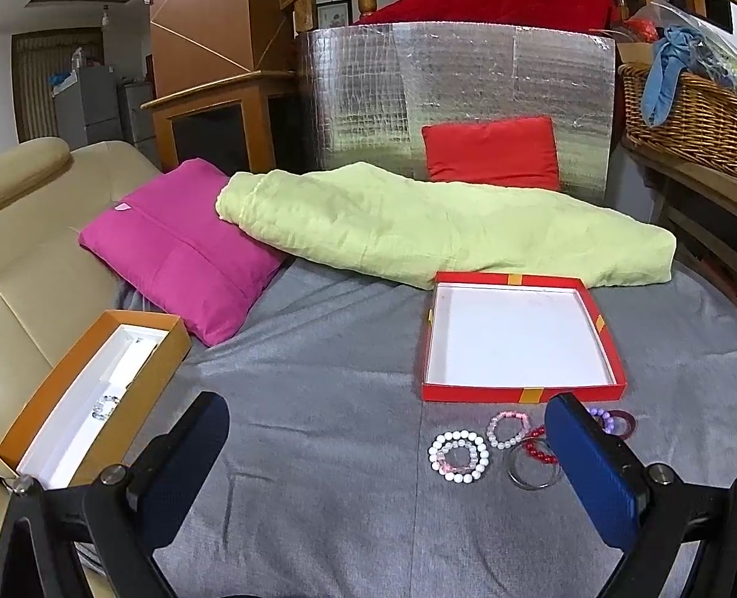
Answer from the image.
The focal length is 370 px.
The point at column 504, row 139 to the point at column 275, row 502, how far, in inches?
42.4 inches
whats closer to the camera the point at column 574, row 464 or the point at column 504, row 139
the point at column 574, row 464
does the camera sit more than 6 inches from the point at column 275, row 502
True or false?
true
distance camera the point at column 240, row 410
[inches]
18.0 inches
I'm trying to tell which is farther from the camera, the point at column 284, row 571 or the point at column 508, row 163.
the point at column 508, row 163
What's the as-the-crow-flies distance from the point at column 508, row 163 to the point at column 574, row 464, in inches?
42.3 inches
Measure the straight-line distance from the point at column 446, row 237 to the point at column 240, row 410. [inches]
17.3 inches
